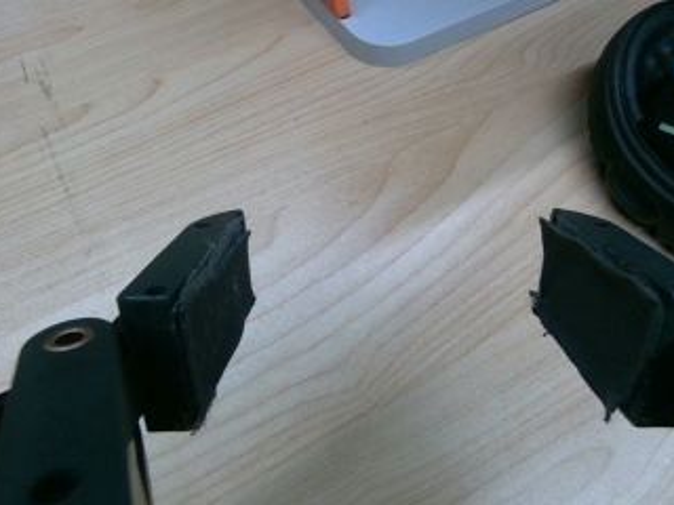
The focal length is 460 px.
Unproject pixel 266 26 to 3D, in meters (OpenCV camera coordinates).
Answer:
(-0.037, -0.118, 0.241)

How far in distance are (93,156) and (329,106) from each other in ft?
0.343

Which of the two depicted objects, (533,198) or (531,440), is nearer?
(531,440)

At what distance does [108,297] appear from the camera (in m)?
0.169

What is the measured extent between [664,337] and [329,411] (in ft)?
0.338

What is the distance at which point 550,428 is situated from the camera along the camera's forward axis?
0.142m

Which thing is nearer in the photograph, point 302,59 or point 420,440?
point 420,440

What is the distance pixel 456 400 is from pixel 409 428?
1.8 centimetres

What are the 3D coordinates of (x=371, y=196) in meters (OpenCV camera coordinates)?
(0.015, -0.023, 0.187)

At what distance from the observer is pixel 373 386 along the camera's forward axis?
15.1 centimetres

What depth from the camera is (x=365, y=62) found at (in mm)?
225

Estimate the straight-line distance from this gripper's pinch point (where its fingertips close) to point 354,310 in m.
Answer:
0.062

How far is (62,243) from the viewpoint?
0.595 feet

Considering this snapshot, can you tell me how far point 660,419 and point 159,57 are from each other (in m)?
0.246

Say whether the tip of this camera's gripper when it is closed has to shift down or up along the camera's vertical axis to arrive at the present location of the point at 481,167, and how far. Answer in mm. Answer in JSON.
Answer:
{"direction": "up", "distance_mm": 32}

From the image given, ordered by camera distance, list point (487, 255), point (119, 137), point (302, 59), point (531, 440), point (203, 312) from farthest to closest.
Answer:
1. point (302, 59)
2. point (119, 137)
3. point (487, 255)
4. point (531, 440)
5. point (203, 312)

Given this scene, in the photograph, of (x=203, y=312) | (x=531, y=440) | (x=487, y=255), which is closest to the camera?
(x=203, y=312)

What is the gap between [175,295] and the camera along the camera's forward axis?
0.240ft

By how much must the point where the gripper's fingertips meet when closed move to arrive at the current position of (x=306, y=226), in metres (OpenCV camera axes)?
(-0.024, -0.006, 0.074)

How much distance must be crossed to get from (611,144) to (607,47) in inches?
1.92

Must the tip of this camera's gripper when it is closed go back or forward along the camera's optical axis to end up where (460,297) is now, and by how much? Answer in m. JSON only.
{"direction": "forward", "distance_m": 0.058}

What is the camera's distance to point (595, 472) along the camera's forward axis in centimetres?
13.5

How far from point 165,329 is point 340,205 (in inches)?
4.75

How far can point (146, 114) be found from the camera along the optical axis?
21.2 centimetres

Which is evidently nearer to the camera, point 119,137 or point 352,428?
point 352,428

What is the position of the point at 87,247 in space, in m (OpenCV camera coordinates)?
(-0.095, -0.002, 0.180)

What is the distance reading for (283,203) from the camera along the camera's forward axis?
0.614 ft
